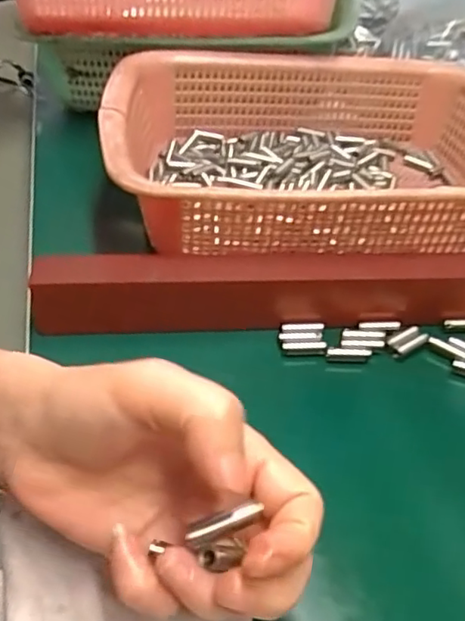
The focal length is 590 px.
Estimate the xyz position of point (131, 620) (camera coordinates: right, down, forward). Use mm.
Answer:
(-38, 119, 219)

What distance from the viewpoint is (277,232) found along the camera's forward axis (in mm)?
367

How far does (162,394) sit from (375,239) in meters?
0.24

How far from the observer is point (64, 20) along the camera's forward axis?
48.2cm

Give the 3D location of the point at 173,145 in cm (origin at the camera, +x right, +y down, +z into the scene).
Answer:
(-4.7, -13.0, 49.3)

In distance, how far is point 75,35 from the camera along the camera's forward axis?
49.5cm

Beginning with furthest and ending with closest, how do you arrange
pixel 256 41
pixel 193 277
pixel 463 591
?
pixel 463 591 > pixel 256 41 > pixel 193 277

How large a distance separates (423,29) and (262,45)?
14.8 centimetres

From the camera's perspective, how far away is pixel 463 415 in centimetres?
65.5

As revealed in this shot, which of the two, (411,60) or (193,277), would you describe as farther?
(411,60)

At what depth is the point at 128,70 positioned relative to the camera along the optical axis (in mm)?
459

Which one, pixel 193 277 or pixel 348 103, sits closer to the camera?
pixel 193 277

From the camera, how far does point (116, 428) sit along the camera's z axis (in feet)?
0.59

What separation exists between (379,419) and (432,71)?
383mm

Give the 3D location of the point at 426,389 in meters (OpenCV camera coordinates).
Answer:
(0.223, 0.093, 0.666)

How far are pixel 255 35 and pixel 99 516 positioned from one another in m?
0.41

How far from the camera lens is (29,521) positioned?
246 millimetres

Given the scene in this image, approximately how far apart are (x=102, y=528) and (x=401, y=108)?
0.45 meters

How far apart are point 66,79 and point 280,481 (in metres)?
0.46

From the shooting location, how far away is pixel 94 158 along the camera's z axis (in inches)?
23.34

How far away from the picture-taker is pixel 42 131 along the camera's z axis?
589mm

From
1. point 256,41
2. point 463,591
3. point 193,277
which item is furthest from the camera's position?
point 463,591
